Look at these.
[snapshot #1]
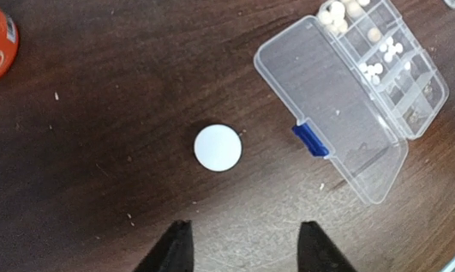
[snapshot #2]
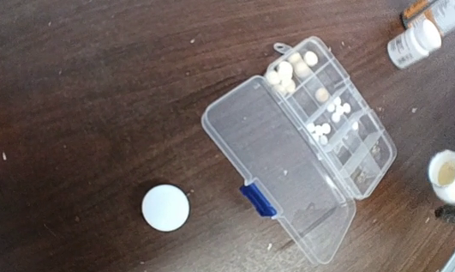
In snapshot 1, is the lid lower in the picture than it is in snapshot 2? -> No.
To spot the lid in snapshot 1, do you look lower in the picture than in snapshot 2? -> No.
